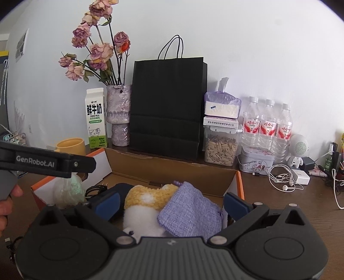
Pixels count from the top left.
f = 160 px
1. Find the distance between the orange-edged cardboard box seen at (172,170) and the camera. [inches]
13.4 in
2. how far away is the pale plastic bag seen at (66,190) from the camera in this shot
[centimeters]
22.1 cm
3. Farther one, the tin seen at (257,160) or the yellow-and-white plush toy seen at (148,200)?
the tin
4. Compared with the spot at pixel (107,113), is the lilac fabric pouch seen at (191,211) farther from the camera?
no
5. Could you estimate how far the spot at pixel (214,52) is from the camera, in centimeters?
46.7 cm
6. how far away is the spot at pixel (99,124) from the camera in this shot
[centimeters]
54.9 cm
